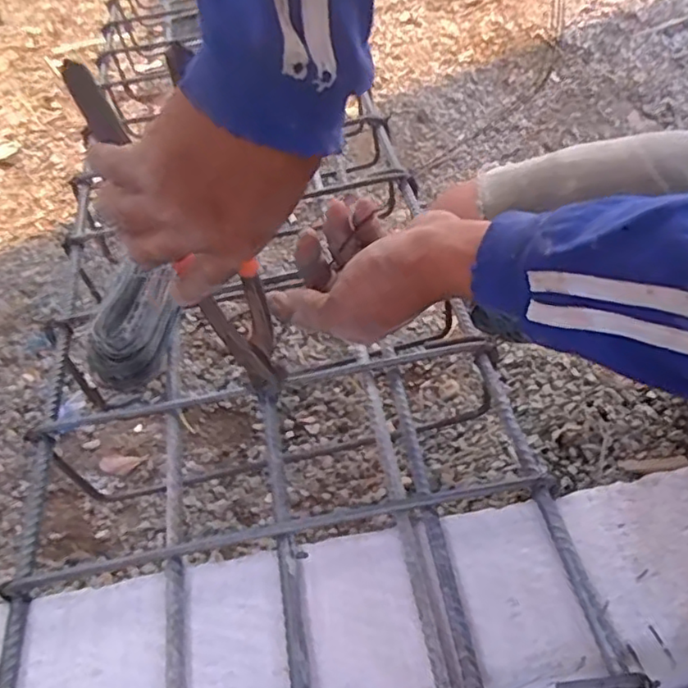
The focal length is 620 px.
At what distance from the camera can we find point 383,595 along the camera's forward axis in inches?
13.74

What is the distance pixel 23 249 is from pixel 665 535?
955 millimetres

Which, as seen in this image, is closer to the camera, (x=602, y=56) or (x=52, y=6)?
(x=602, y=56)

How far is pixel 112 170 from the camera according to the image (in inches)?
12.40

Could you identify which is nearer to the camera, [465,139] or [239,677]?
[239,677]

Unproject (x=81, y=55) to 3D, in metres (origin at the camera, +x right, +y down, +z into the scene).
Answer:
(-0.599, -0.658, 1.475)

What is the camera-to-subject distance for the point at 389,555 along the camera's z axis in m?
0.36

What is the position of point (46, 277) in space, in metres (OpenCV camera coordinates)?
(-0.428, -0.094, 0.912)

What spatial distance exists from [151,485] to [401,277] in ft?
1.45

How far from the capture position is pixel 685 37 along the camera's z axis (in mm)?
1183

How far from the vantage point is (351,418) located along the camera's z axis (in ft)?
2.28

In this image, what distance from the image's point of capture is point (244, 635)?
0.35 meters

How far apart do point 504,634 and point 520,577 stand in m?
0.04

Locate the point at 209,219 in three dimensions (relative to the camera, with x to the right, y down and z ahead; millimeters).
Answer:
(-64, -59, 301)

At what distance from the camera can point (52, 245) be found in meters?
0.97

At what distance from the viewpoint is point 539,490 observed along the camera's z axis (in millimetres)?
375

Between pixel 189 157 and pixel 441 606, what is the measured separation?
0.27 metres

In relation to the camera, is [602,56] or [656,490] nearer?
[656,490]

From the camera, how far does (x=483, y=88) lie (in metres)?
1.17

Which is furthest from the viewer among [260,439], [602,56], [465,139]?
[602,56]

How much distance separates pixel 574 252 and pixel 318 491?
40.9 centimetres

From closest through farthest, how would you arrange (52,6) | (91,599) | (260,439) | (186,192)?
(186,192) → (91,599) → (260,439) → (52,6)

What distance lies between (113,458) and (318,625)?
1.373 feet
